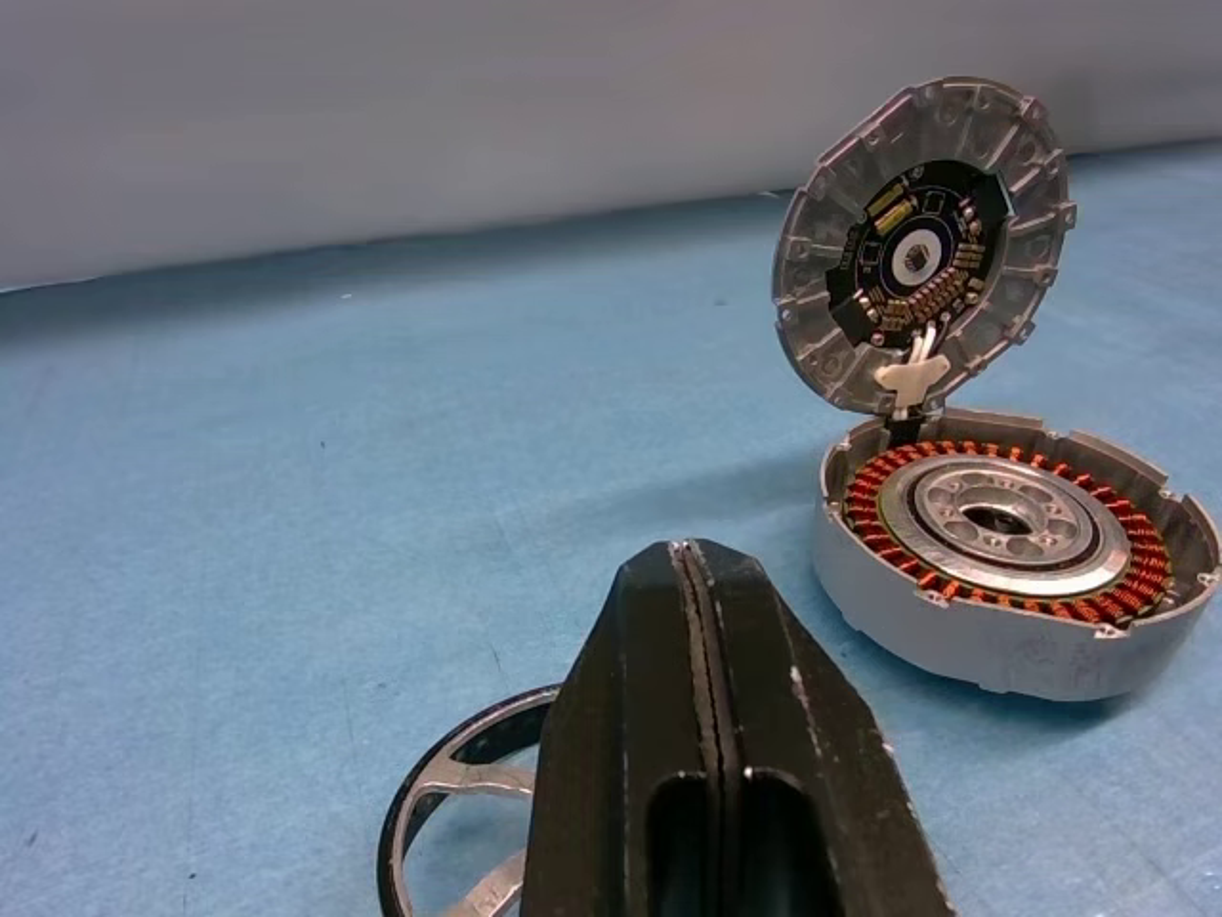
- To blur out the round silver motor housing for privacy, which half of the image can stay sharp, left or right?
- Left
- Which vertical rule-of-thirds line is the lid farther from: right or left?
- Left
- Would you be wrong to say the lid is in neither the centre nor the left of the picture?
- No
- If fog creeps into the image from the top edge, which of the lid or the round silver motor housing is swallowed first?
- The lid
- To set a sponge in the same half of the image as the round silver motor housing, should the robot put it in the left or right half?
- Right
